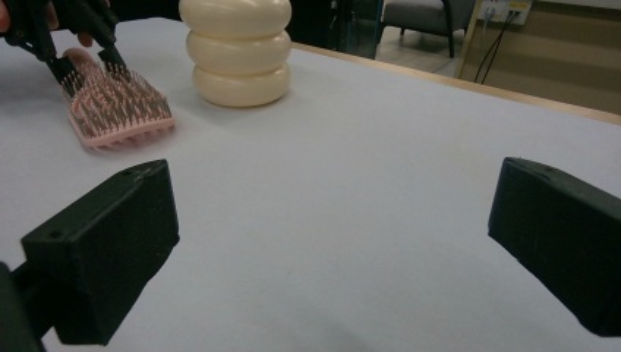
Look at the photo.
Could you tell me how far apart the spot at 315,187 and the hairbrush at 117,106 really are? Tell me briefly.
189 mm
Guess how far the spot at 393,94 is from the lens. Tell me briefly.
Somewhere near 365 mm.
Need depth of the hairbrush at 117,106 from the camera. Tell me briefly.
Somewhere near 272 mm.
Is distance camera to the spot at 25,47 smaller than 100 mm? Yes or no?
no
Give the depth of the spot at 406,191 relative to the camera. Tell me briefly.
That's 219 mm.
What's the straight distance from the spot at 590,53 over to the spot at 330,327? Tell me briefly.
I get 1503 mm.
